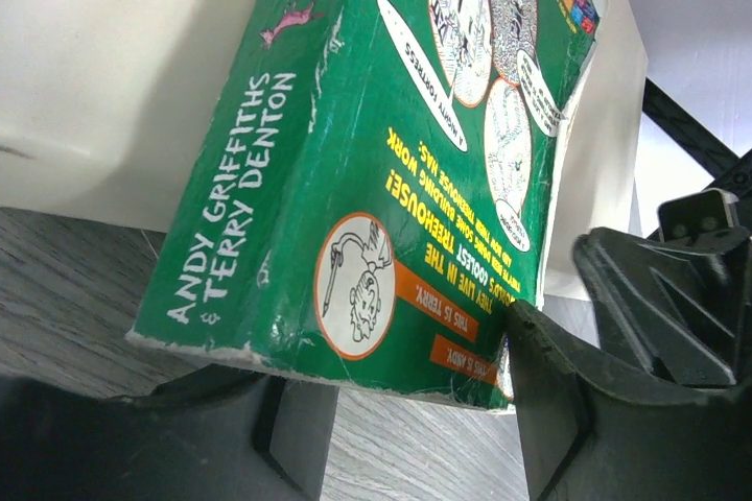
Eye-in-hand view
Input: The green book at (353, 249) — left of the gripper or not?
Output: Yes.
